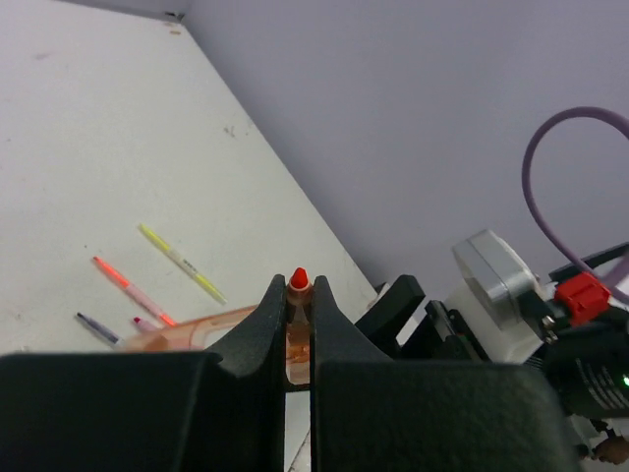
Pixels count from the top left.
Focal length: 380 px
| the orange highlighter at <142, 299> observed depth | 42 centimeters |
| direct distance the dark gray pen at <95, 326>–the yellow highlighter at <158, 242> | 13 centimeters |
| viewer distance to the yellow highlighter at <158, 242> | 47 centimeters |
